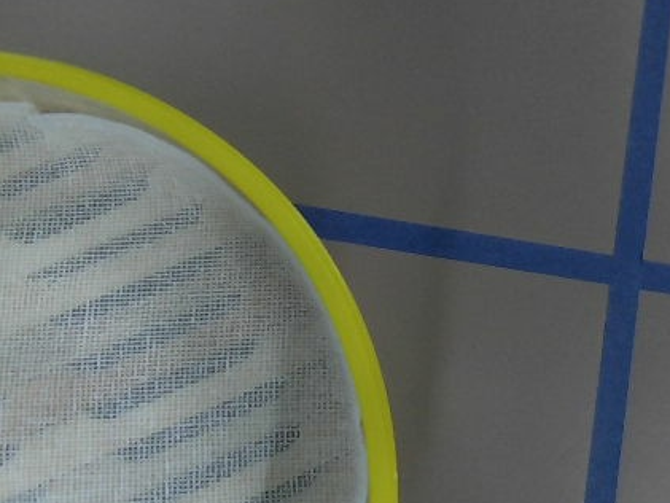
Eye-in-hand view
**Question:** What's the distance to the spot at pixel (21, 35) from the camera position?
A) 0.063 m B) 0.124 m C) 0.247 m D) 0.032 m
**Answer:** C

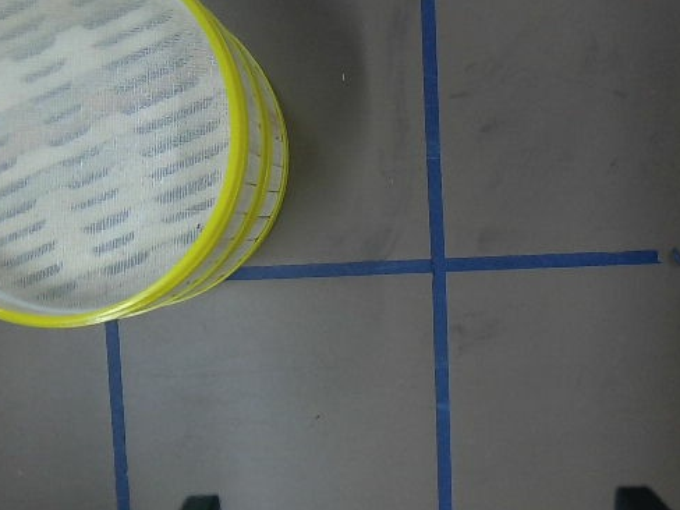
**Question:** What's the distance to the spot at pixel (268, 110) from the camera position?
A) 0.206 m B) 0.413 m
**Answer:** B

